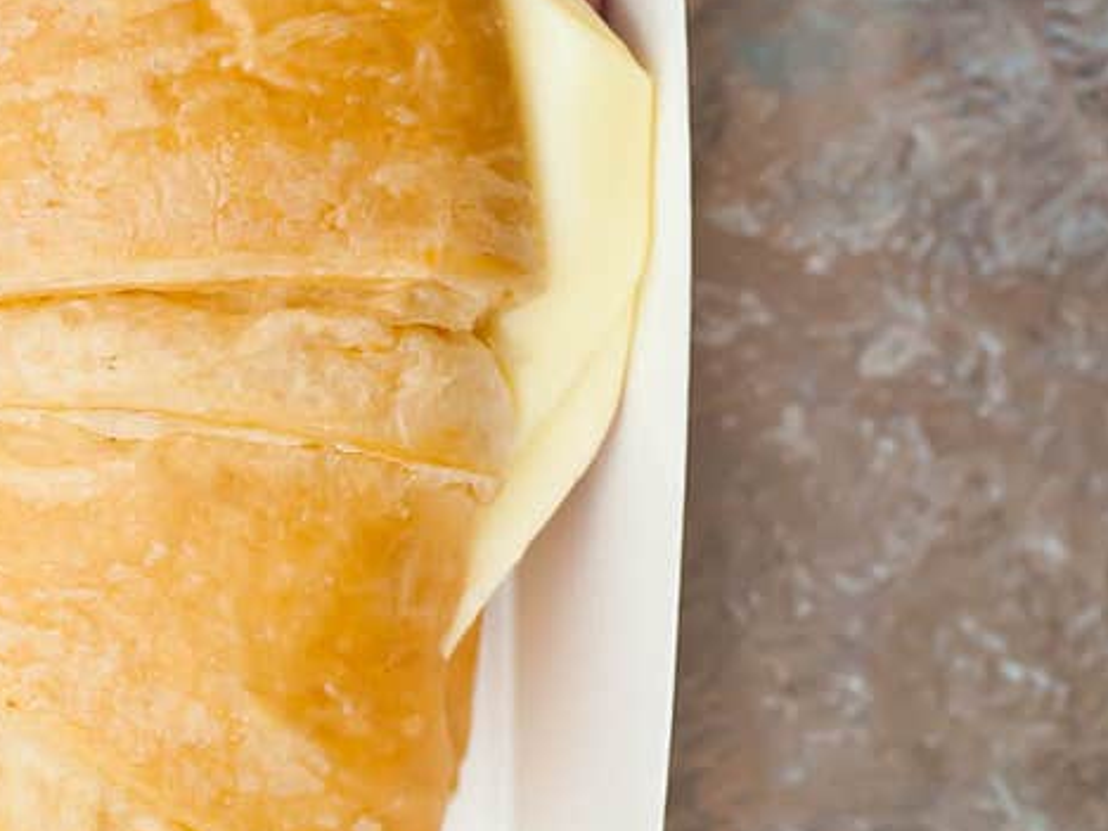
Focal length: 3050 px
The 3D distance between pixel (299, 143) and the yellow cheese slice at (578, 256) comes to 2.6cm.
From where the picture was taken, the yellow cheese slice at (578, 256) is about 22.4cm away.
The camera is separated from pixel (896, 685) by 24.8cm.
